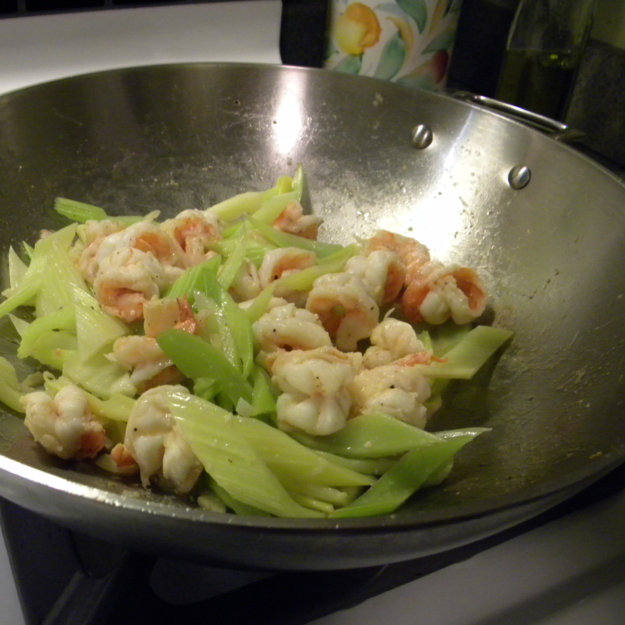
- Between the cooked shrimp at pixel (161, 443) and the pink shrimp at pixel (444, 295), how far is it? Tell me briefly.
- Approximately 5.5 in.
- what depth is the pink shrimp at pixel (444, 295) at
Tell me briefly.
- The depth is 14.1 in.
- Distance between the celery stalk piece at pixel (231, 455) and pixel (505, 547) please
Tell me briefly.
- ~4.1 in
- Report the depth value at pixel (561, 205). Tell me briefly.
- The camera is 14.5 in from pixel (561, 205).
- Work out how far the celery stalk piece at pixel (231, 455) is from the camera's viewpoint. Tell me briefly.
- The celery stalk piece at pixel (231, 455) sits about 11.1 in away.
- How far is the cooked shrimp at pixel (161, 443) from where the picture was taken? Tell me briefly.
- Its depth is about 11.5 in.
